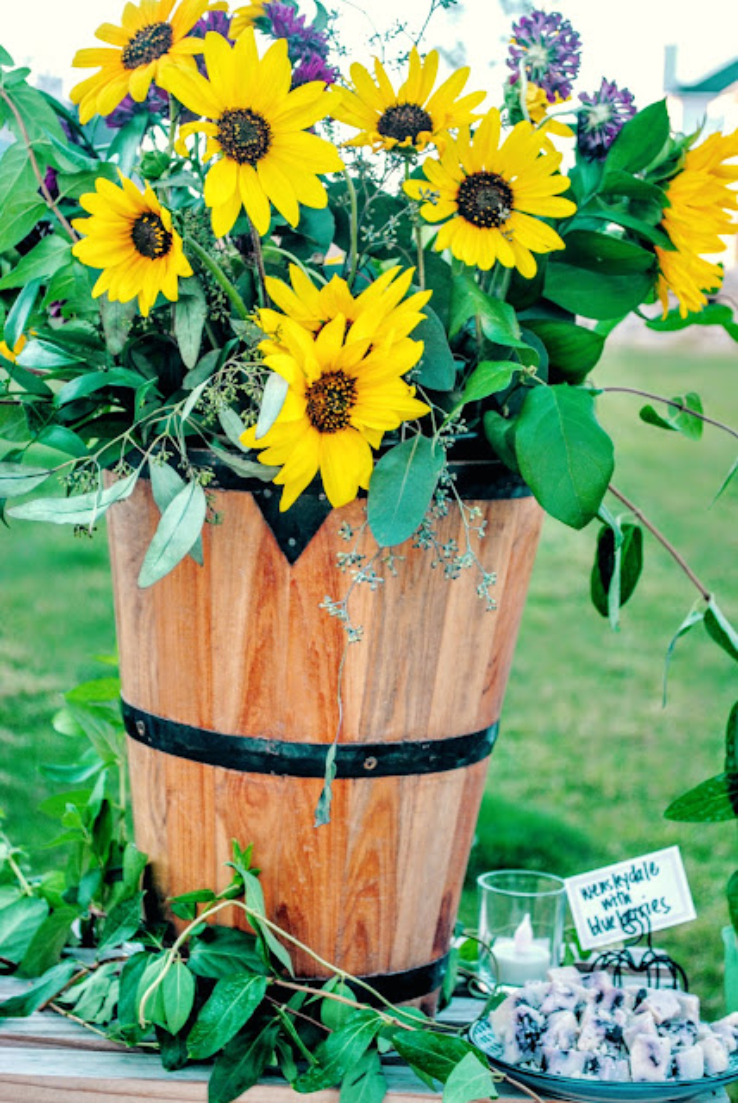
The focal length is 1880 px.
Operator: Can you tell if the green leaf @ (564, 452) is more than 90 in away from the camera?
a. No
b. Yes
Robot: a. No
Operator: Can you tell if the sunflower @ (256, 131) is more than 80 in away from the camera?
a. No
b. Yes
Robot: a. No
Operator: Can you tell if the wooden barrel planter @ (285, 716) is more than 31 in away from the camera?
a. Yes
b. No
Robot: a. Yes
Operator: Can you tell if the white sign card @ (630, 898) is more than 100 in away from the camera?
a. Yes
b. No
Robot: b. No
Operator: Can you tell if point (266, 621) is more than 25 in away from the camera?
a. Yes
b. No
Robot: a. Yes
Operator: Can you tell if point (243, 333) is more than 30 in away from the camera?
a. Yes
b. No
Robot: a. Yes
